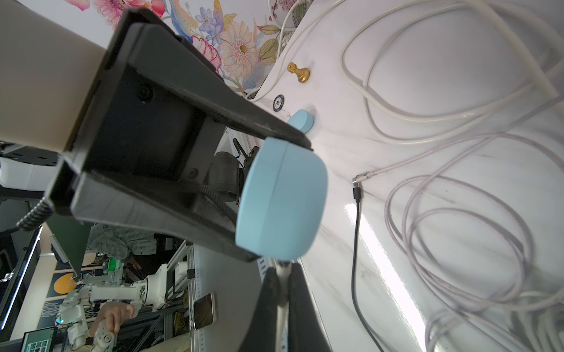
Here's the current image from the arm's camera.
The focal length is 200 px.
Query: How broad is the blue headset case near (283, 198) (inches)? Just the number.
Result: 1.0
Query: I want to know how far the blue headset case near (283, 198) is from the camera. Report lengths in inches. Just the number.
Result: 2.4
